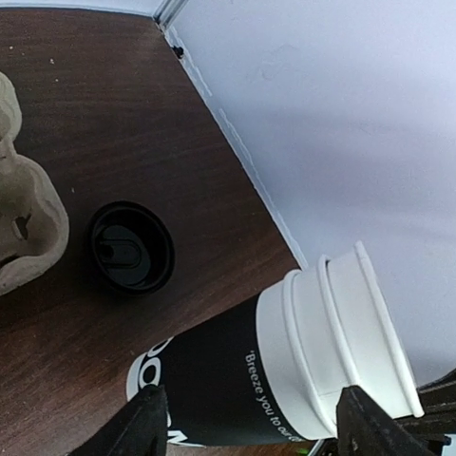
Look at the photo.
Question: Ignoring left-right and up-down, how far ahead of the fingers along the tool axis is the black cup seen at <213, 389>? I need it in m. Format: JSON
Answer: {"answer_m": 0.026}

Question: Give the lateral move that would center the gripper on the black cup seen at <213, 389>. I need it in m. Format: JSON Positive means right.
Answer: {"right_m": -0.017}

